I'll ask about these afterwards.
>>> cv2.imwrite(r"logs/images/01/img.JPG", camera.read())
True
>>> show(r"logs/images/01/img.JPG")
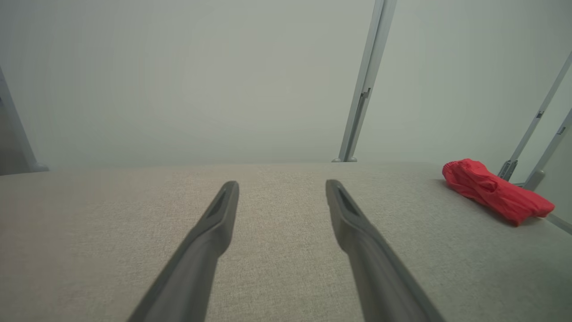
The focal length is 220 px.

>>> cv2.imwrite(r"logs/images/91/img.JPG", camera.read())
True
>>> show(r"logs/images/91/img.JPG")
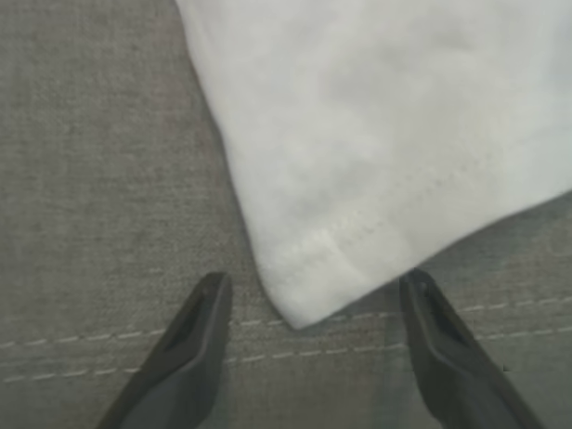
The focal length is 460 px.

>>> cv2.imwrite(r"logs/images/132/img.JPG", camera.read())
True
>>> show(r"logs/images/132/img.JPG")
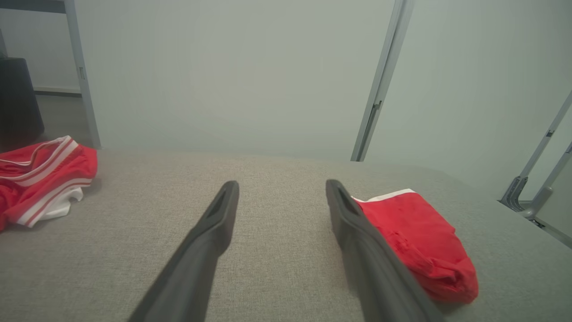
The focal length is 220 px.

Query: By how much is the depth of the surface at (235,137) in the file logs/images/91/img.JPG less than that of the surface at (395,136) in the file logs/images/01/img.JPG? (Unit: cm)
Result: 77.9cm.
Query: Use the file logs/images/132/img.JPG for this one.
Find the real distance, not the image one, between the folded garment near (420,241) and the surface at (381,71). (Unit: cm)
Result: Roughly 73.7cm.
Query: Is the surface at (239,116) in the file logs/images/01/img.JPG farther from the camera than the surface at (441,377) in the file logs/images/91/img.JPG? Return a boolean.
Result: True
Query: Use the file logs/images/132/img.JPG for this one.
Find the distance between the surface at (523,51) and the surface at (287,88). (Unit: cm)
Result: Roughly 98.7cm.
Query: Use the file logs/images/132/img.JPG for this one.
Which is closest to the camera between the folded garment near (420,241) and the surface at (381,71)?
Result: The folded garment near (420,241).
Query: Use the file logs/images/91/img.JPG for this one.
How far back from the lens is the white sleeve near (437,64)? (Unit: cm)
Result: Roughly 9.0cm.
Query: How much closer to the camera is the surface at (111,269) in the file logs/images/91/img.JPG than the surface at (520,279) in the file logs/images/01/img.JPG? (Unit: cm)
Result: 15.0cm.
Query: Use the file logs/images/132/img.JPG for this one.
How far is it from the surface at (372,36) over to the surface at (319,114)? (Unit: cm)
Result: Roughly 31.1cm.
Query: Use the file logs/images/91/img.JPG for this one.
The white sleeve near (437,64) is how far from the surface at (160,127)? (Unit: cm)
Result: Roughly 5.8cm.
